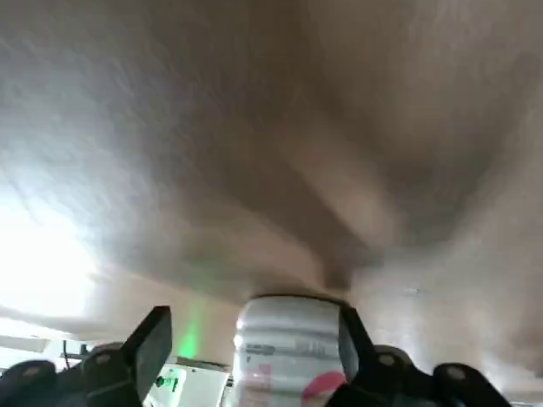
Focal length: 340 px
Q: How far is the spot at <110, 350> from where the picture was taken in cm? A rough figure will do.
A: ~11 centimeters.
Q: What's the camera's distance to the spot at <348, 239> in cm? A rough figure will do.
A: ~11 centimeters.
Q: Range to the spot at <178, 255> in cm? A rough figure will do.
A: ~14 centimeters.
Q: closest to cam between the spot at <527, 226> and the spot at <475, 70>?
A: The spot at <475, 70>.
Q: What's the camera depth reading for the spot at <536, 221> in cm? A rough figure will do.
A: ~8 centimeters.
